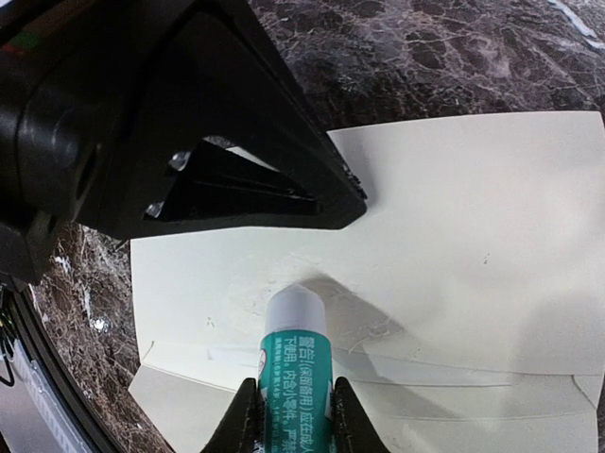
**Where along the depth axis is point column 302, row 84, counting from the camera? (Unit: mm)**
About 126 millimetres

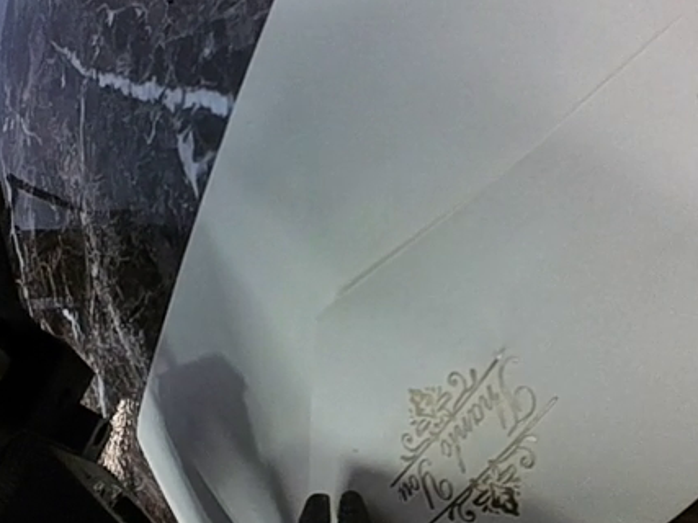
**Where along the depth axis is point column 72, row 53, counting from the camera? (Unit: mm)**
About 228 millimetres

